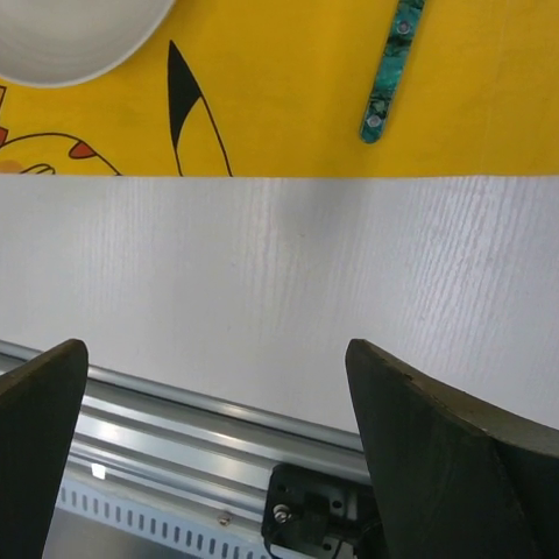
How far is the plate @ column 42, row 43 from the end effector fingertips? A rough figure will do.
10 inches.
